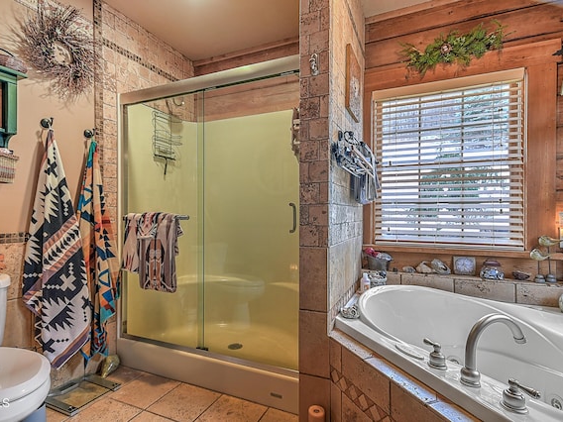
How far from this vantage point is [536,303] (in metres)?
1.99

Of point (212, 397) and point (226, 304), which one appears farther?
point (226, 304)

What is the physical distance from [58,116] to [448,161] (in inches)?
106

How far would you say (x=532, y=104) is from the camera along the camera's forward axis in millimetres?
2083

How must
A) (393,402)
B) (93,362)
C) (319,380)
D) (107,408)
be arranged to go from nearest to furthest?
(393,402) < (319,380) < (107,408) < (93,362)

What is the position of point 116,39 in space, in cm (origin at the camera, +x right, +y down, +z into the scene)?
(-131, -136, 245)

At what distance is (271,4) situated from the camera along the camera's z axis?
2434 mm

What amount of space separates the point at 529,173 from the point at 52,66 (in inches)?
126

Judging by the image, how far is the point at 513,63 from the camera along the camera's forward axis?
2.13 metres

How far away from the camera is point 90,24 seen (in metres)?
2.26

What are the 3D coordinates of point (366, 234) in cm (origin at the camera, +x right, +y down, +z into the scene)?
(68, 19, 252)

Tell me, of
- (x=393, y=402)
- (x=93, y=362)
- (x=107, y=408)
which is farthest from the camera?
(x=93, y=362)

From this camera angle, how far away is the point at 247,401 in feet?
6.43

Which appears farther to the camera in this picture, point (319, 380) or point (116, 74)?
point (116, 74)

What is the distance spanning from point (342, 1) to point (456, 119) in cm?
116

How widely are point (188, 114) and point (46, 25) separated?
1002mm

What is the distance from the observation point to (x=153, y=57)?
283 cm

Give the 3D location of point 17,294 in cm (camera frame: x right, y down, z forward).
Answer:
(-157, 50, 183)

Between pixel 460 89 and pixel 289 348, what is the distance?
216cm

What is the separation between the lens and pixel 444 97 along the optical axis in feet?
7.54

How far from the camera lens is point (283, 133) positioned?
7.61 ft

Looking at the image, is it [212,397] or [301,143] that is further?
[212,397]

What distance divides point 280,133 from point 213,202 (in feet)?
2.52
